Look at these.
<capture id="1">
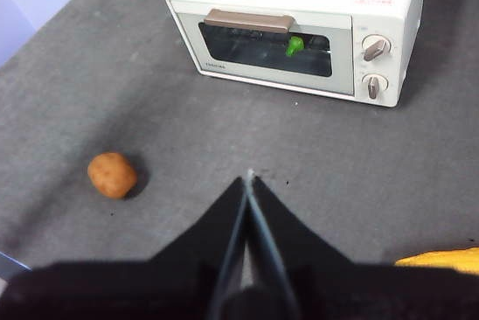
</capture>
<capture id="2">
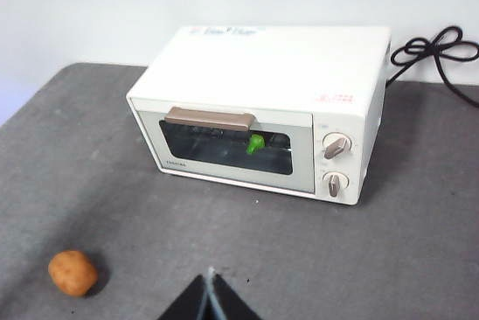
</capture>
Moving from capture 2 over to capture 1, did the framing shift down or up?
down
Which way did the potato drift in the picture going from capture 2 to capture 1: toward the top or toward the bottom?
toward the top
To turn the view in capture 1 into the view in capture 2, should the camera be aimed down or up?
up
